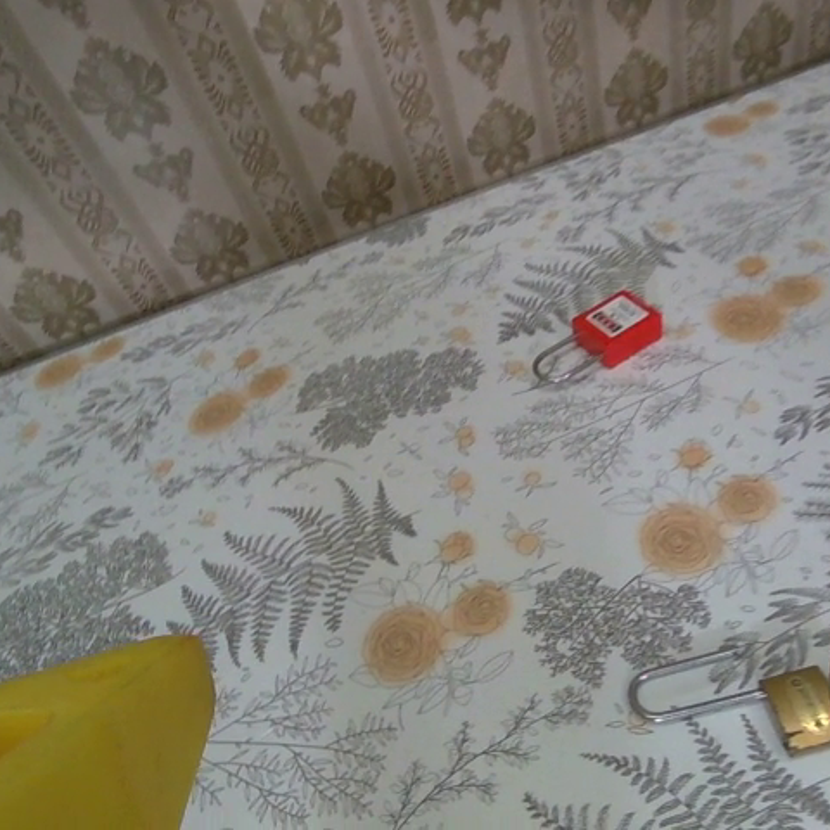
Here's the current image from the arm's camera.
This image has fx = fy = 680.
[request] Suppose the small brass padlock at x=799, y=708 gets towed away from the red padlock at x=614, y=329. Which side of the small brass padlock at x=799, y=708 is at the back, right or left?
[reply] Left.
[request] To push the red padlock at x=614, y=329 toward the small brass padlock at x=799, y=708, which side of the red padlock at x=614, y=329 does my hand go on, left or right, from the camera's view?
[reply] Left.
[request] If pixel size alone were used to judge real size, would that method underestimate or overestimate the red padlock at x=614, y=329 relative to the small brass padlock at x=799, y=708?
[reply] Underestimate.
[request] For the small brass padlock at x=799, y=708 and the red padlock at x=614, y=329 to be equally far from the camera by moving only the small brass padlock at x=799, y=708, should the small brass padlock at x=799, y=708 go toward the camera or away from the camera?
[reply] Away from the camera.
[request] With y measured downward from the top of the image, whose center has the lower y number, the red padlock at x=614, y=329 or the small brass padlock at x=799, y=708?
[reply] The red padlock.
